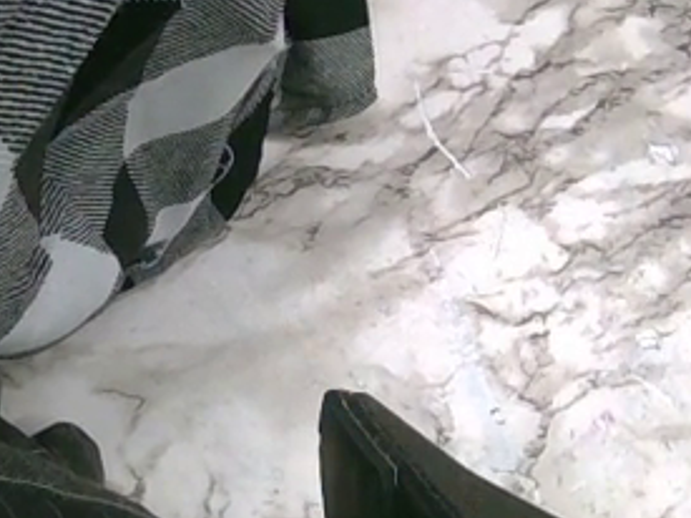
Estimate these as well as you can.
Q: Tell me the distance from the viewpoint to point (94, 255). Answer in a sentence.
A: From the lens, point (94, 255) is about 18.4 cm away.
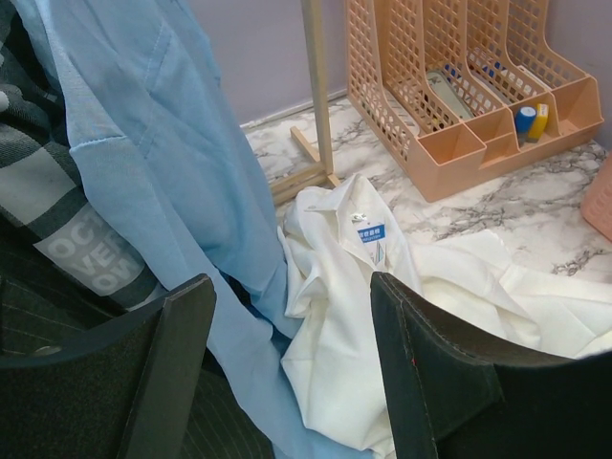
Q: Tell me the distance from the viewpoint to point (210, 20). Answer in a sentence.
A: From the lens, point (210, 20) is about 60.9 cm away.
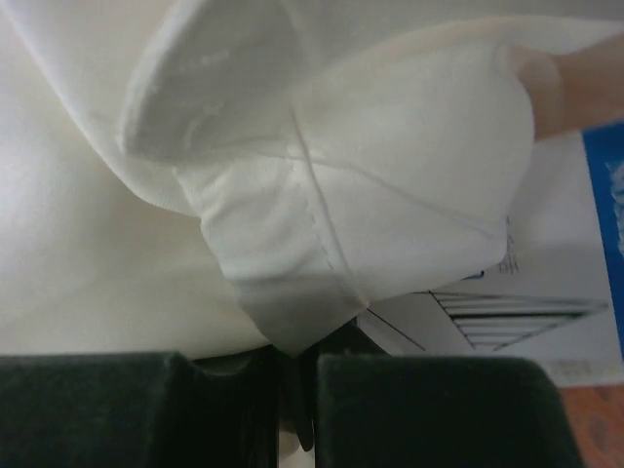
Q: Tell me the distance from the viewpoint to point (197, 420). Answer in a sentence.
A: From the lens, point (197, 420) is about 3.5 cm away.
